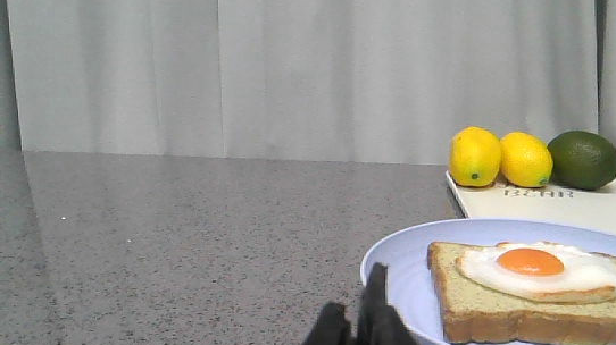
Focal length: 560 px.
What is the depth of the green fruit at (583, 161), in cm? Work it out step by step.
Actual span ≈ 6.9 cm
Edge pixels: (583, 131), (583, 188)
Apparent span = 188 - 131 = 57 px
Depth = focal length * actual span / apparent span = 560 * 6.9 / 57 = 67.8 cm
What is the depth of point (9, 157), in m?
0.76
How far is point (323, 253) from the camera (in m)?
0.46
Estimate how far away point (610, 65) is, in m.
0.74
